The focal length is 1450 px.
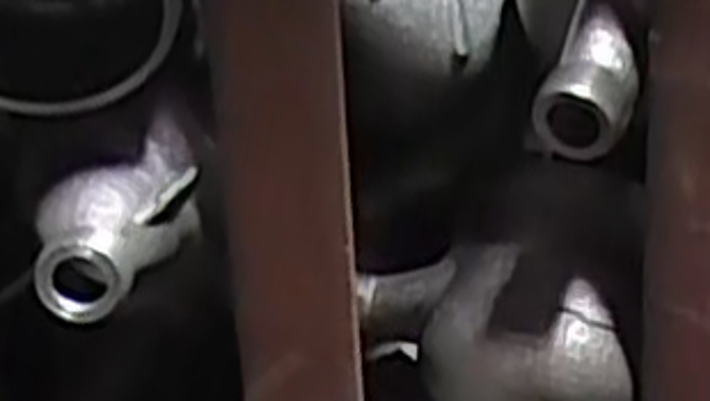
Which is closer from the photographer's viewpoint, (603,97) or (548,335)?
(603,97)

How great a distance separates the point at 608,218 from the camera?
0.454m

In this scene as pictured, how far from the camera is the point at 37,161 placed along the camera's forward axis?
468mm

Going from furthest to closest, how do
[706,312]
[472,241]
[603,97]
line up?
[472,241]
[706,312]
[603,97]

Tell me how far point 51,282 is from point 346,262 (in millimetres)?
88

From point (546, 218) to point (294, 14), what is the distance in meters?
0.104

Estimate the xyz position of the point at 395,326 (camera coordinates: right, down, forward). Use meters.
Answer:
(0.013, 0.041, 0.475)

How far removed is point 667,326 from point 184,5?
171mm

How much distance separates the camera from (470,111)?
457mm

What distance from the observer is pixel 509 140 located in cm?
46.1

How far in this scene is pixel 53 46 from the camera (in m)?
0.435

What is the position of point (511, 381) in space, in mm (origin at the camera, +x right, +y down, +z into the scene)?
(47, 55, 438)

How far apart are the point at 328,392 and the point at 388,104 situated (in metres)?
0.094

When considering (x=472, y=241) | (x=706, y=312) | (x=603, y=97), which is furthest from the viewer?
(x=472, y=241)

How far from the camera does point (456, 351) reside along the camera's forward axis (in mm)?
450

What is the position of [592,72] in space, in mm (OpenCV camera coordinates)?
(64, -35, 391)

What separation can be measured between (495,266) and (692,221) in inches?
2.61

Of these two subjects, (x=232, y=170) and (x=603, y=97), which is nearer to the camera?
(x=603, y=97)

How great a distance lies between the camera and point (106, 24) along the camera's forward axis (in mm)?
431

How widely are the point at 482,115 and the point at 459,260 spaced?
48 millimetres

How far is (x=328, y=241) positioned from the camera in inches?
17.51

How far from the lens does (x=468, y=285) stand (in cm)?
45.4
